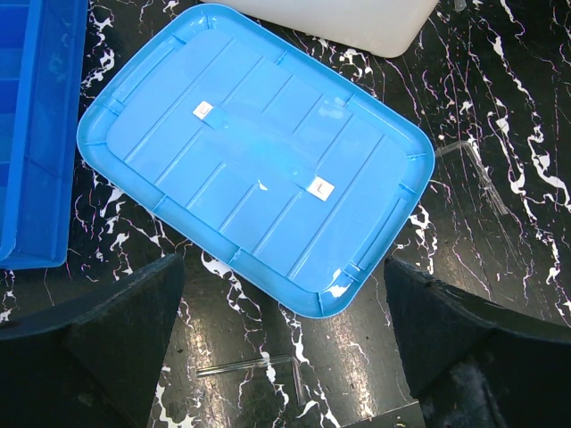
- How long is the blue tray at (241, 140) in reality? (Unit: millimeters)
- 340 millimetres
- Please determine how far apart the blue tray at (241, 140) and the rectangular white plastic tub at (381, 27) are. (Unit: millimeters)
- 194 millimetres
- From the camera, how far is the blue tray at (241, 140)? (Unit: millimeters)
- 373 millimetres
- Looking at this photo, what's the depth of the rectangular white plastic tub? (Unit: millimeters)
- 372 millimetres
